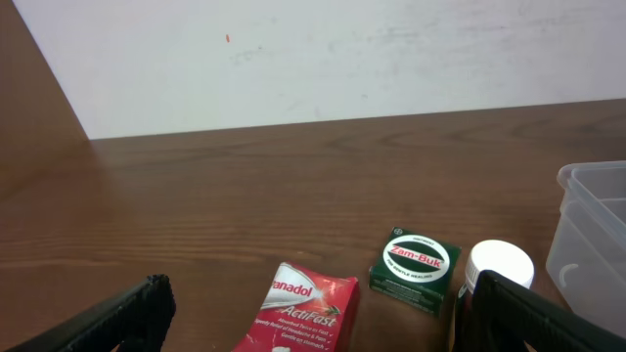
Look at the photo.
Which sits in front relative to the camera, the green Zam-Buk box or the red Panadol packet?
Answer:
red Panadol packet
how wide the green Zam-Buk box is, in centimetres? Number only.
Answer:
5.9
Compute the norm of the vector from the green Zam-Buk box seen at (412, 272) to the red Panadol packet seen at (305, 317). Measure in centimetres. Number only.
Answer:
9.8
